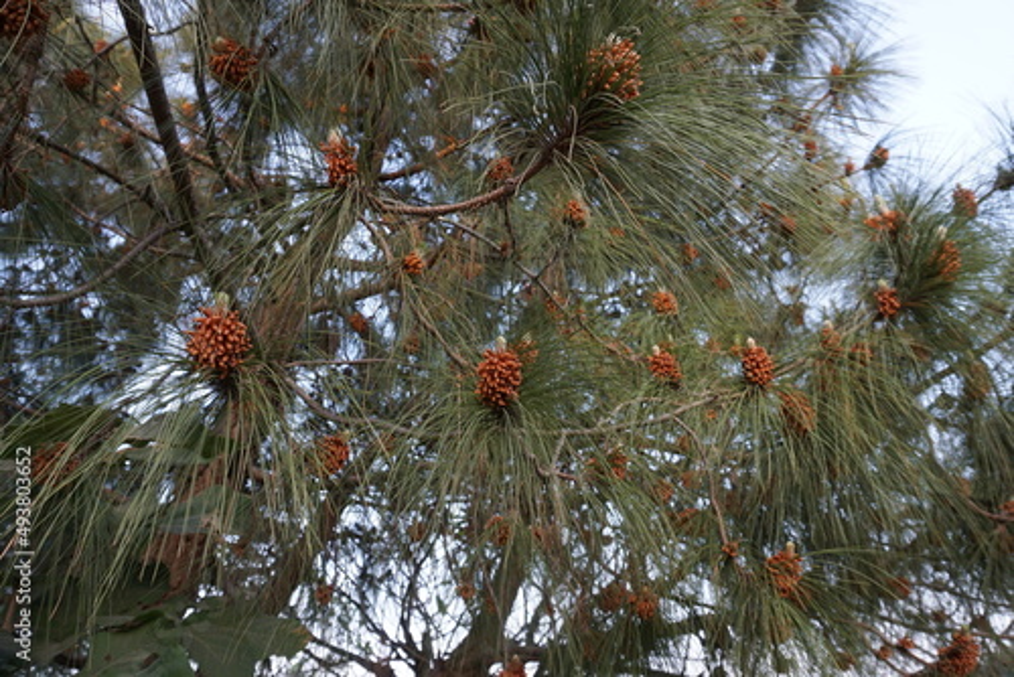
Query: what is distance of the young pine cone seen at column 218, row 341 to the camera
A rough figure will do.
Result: 122 centimetres
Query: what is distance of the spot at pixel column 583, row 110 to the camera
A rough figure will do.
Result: 131 centimetres
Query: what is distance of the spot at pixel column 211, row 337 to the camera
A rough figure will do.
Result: 122 centimetres
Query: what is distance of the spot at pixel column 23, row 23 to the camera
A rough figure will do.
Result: 121 centimetres
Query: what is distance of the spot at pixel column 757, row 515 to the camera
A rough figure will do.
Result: 175 centimetres
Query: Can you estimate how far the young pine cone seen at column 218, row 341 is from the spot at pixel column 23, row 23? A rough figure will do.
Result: 31 centimetres
